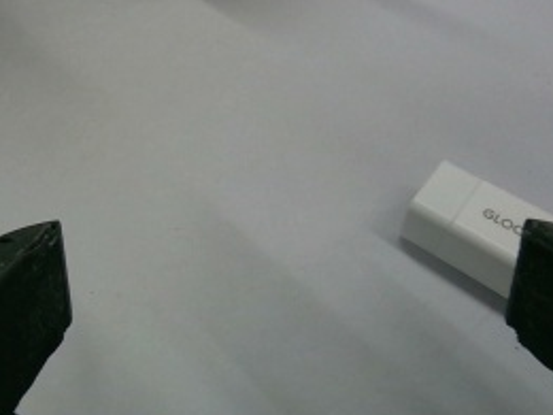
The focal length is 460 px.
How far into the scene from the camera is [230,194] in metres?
0.154

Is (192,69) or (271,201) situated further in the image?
(192,69)

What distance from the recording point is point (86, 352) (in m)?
0.131

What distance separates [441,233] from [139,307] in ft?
0.290

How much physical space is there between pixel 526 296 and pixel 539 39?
134 millimetres

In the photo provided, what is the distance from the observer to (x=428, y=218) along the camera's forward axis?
126 mm

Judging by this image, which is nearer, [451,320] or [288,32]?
[451,320]

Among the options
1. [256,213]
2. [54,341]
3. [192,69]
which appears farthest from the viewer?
[192,69]

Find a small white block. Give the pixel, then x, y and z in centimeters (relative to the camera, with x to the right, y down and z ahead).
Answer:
(464, 224), at (4.8, 0.4, 12.2)

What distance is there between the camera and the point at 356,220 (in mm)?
146

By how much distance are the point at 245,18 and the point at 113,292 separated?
0.415ft

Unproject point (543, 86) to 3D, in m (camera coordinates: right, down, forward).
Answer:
(0.093, -0.043, 0.168)

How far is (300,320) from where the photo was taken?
0.132 meters

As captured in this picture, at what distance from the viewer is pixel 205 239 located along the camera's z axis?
14.6 centimetres

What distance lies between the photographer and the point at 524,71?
6.75 inches

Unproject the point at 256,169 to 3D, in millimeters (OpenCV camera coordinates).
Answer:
(-7, -13, 158)

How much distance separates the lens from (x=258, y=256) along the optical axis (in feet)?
0.467
